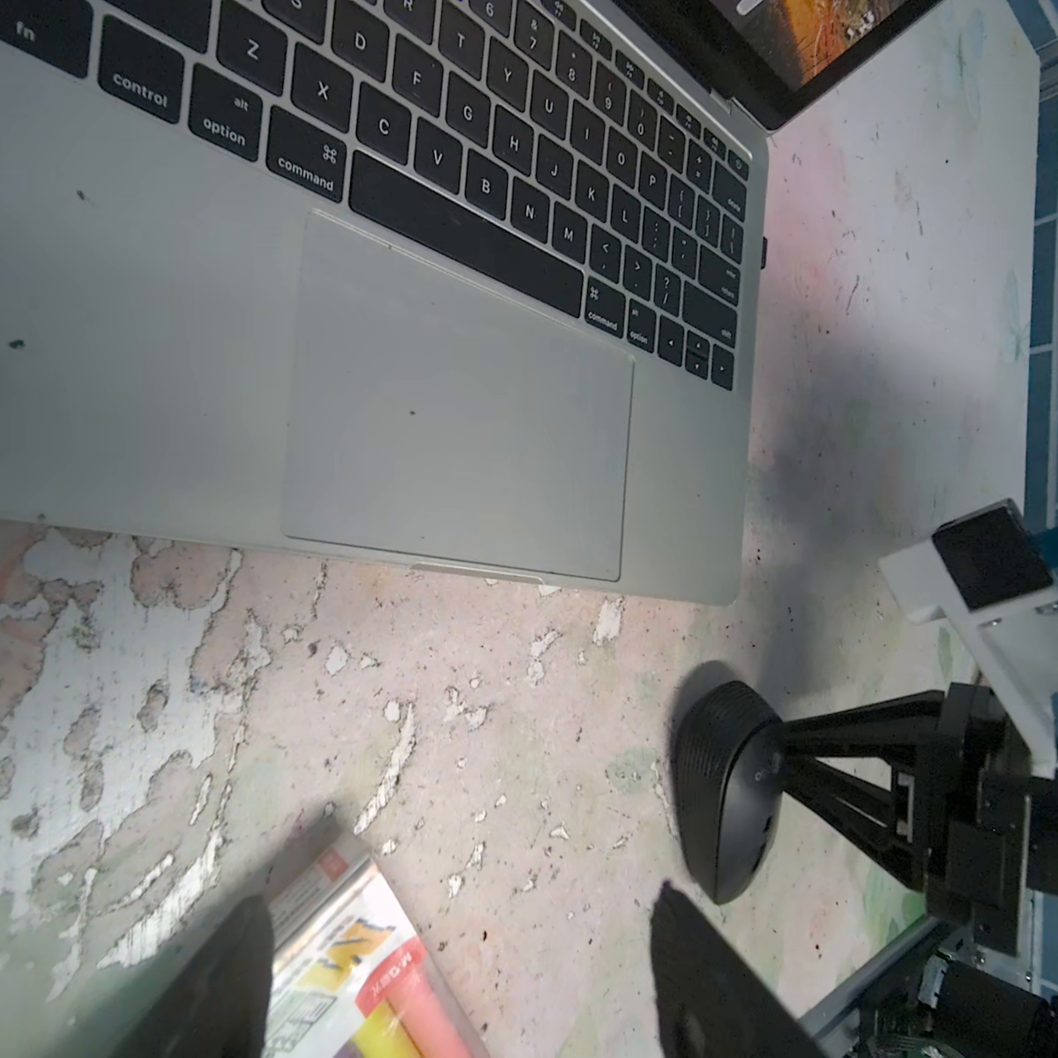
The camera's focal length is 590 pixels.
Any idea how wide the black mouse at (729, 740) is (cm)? 4.9 cm
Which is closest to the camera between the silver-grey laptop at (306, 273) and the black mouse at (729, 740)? the silver-grey laptop
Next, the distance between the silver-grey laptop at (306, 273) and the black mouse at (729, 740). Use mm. 237 mm
